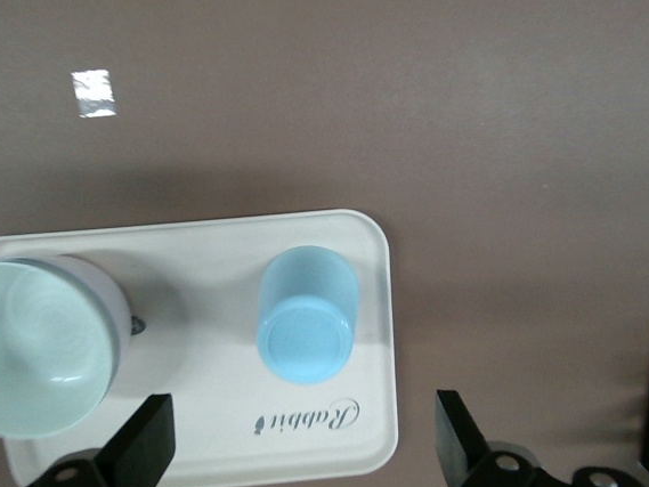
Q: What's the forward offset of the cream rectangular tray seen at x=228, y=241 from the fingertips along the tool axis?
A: 16.7 cm.
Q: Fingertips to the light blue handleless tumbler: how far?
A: Around 8.8 cm, I'd say.
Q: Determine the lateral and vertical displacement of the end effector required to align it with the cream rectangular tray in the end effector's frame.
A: I'd say 6.8 cm to the left and 4.2 cm up.
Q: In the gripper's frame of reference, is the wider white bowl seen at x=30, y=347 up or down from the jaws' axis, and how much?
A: The up/down offset of the wider white bowl seen at x=30, y=347 from the tool axis, in gripper coordinates, is 3.5 cm down.
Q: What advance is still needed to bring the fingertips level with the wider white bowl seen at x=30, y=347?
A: Close to 15.4 cm.
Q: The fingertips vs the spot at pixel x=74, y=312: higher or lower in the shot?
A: The fingertips are lower in the shot.
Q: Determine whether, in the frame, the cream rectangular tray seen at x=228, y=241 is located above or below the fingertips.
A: The cream rectangular tray seen at x=228, y=241 appears above the fingertips in the frame.
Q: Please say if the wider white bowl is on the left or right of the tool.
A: Looks like left.
